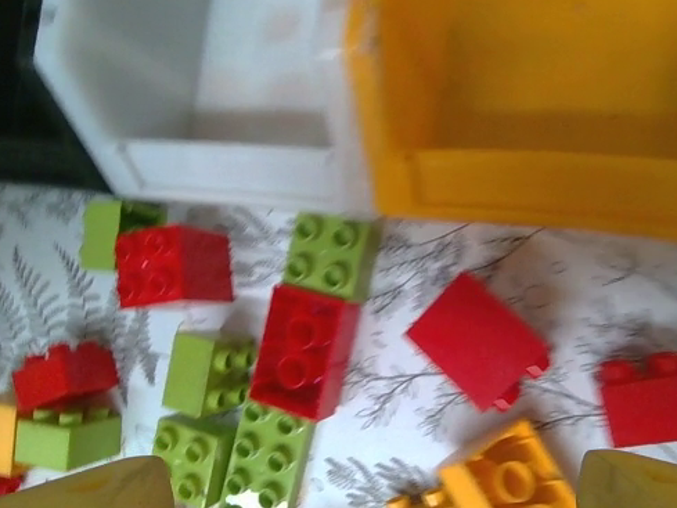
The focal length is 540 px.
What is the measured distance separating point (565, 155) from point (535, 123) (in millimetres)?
48

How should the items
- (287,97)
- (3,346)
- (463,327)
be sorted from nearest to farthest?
(463,327) → (287,97) → (3,346)

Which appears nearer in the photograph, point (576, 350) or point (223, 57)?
point (576, 350)

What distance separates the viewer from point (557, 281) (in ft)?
0.657

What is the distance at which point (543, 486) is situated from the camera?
7.10 inches

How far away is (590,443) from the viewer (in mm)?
190

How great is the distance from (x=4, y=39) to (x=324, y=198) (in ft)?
0.724

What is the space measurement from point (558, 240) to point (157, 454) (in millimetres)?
191

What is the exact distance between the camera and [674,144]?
18.6cm

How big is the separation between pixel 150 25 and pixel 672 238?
215 mm

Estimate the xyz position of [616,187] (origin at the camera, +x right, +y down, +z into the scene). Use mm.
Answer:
(84, -20, 159)

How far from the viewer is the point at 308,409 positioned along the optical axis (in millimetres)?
210

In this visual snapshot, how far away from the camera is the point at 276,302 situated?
220 mm

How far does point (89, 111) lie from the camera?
21.4 cm

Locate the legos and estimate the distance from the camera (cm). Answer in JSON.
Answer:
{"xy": [302, 349], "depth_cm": 21.5}

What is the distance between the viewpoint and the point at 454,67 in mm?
218

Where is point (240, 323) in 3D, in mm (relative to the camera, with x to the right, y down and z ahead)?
(-45, 32, 250)

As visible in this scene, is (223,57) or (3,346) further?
(3,346)
